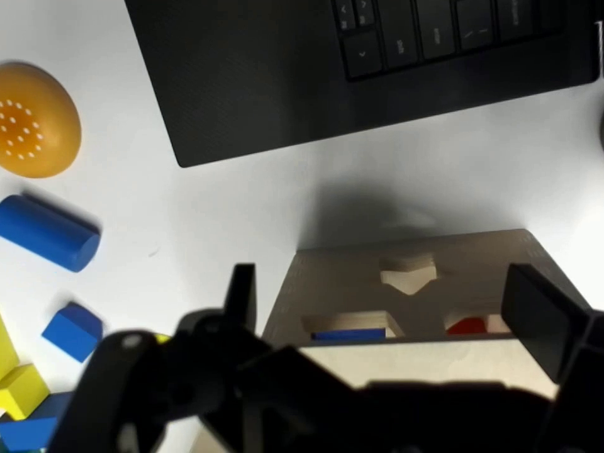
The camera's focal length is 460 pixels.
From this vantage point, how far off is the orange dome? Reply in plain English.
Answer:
26.9 centimetres, roughly.
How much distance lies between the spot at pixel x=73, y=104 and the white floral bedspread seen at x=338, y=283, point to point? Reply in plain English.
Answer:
This photo doesn't show any white floral bedspread.
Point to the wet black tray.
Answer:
I can't tell, because I don't see any wet black tray.
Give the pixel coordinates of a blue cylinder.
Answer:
x=44, y=232
